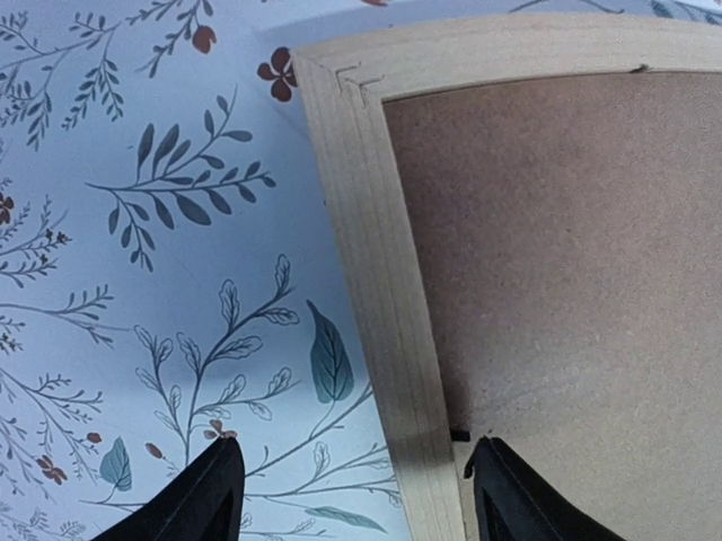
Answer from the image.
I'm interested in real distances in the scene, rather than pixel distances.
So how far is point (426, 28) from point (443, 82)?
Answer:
0.015 m
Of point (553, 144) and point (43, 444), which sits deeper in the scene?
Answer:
point (43, 444)
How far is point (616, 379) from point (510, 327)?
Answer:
0.048 m
